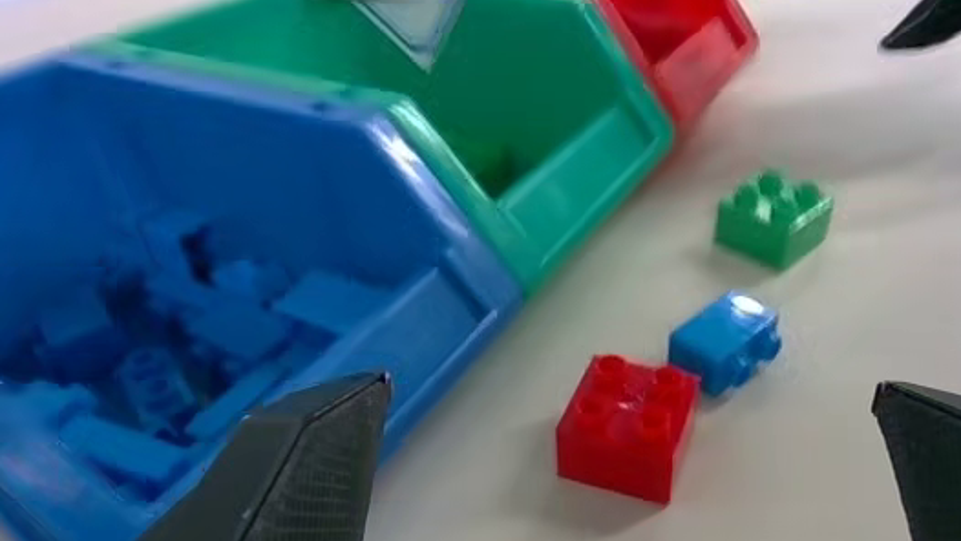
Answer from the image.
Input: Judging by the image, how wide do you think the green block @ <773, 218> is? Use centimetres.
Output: The green block @ <773, 218>: about 4.0cm.
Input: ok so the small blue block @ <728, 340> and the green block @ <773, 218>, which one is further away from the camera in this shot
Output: The green block is farther.
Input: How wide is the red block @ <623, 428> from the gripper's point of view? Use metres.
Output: 0.032m
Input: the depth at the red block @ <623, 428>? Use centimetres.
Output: Its depth is about 18.7cm.
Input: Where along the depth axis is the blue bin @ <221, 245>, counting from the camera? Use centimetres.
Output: I'd estimate 24.5cm.
